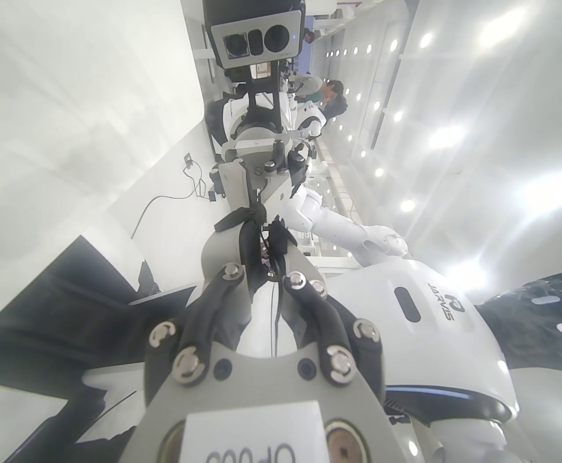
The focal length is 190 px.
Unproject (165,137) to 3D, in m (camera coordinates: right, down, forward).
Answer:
(-0.212, -0.189, 0.397)

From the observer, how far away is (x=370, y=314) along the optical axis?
0.379 m

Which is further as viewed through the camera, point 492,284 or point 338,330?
point 492,284

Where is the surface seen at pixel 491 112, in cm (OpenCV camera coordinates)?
(341.4, -181.5, 301.8)

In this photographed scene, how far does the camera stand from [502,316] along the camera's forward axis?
42.2 centimetres

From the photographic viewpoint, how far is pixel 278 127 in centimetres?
22.6

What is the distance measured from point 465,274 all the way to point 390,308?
4.709m

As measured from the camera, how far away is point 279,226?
12.7 cm

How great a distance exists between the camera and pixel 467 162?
11.060 feet

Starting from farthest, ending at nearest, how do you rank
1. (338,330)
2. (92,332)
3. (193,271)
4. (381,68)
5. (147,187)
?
(381,68) → (193,271) → (147,187) → (92,332) → (338,330)

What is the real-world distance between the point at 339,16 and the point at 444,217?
5.340 meters

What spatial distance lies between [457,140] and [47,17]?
5.025 metres

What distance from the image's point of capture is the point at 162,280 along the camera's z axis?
147.7cm

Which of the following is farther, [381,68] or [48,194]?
[381,68]

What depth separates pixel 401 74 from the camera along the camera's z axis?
4.395m

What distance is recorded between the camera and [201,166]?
2.135m

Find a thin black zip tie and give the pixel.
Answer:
(276, 316)

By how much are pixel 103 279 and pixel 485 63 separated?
5283 mm
